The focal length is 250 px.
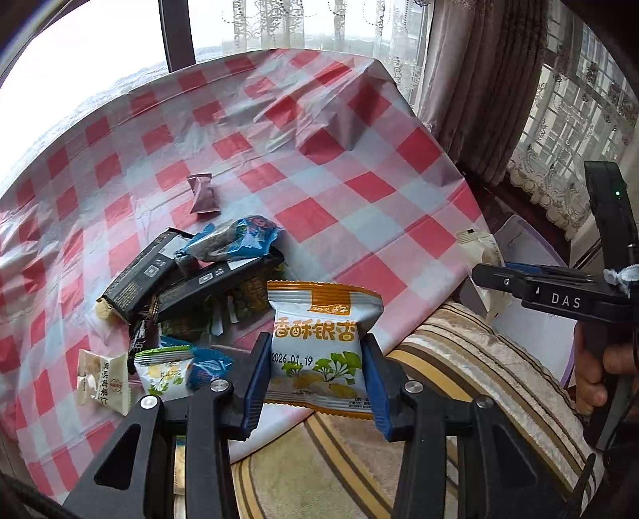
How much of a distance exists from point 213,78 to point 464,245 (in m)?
0.552

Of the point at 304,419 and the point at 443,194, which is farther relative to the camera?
the point at 443,194

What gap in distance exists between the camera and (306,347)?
10.4cm

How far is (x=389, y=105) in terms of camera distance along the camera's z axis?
0.303 metres

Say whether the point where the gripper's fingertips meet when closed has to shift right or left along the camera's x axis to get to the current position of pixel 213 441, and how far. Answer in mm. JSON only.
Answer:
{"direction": "left", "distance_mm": 28}

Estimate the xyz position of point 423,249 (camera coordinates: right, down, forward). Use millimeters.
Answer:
(126, -31, 267)

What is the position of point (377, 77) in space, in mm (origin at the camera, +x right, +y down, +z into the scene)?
(98, -314, 286)

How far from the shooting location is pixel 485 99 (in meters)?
0.925

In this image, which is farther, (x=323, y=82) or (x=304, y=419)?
(x=323, y=82)

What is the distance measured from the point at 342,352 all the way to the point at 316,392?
0.023 meters

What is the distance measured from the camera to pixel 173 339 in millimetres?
186

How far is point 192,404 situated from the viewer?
66mm

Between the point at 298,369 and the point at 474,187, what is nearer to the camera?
the point at 298,369

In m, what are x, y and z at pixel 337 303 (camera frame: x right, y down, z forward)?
(0.010, 0.013, 0.118)

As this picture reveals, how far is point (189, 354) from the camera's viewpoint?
0.158m

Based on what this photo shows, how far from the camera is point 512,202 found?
1339 mm

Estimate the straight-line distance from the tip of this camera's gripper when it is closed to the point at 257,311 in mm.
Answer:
104

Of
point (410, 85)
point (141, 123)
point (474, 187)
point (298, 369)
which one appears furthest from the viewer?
point (474, 187)

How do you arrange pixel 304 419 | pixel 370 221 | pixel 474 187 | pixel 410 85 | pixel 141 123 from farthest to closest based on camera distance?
pixel 474 187
pixel 410 85
pixel 141 123
pixel 370 221
pixel 304 419

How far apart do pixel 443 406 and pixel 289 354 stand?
6.7 cm

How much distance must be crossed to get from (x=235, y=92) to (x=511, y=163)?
1785 mm

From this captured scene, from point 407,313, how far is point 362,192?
17.7 centimetres

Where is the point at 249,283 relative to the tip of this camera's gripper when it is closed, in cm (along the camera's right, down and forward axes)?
(-6.0, -2.8, 8.8)

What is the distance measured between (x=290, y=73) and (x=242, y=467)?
1.911 feet

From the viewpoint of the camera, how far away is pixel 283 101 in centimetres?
35.4

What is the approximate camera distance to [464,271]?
0.254 metres

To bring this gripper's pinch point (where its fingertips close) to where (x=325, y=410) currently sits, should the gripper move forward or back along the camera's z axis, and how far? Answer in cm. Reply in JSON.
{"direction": "back", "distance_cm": 2.5}
